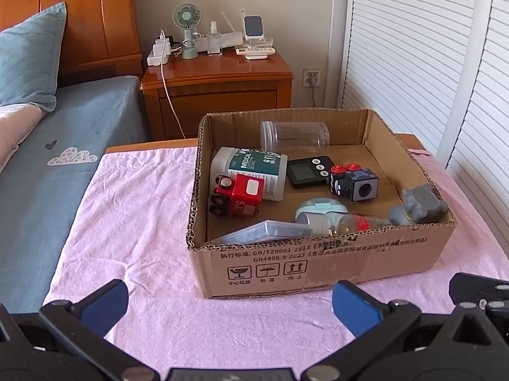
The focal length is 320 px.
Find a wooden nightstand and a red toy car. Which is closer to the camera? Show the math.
Wooden nightstand: pixel (204, 83), depth: about 89.9 cm
Red toy car: pixel (237, 196), depth: about 30.4 cm
Comparison: 30.4 < 89.9
Closer to the camera: red toy car
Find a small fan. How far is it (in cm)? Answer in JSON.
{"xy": [186, 15], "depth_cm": 93.7}
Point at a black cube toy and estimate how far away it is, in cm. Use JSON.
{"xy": [359, 185], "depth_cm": 33.5}
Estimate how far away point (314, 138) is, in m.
0.410
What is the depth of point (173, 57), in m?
1.046
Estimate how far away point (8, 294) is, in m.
0.385
